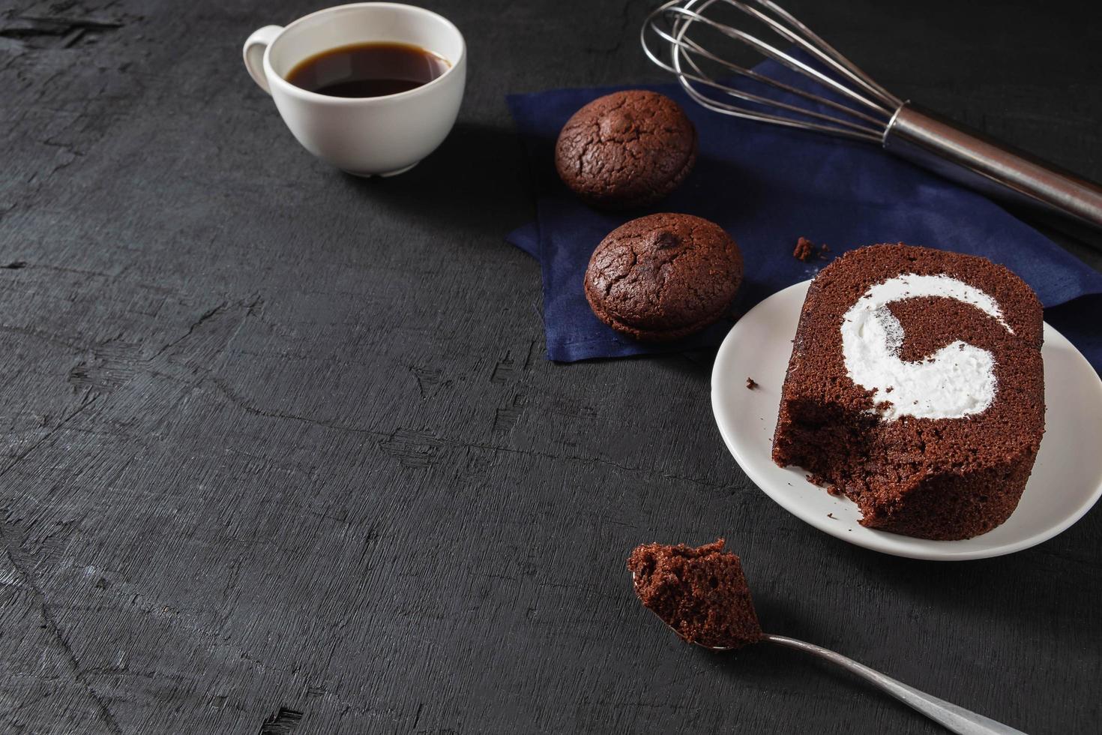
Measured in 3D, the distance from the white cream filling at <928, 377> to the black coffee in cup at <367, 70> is 10.8 inches.
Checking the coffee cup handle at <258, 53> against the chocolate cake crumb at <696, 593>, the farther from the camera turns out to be the coffee cup handle.
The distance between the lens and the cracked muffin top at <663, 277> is 21.0 inches.
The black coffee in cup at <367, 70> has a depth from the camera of 24.2 inches.
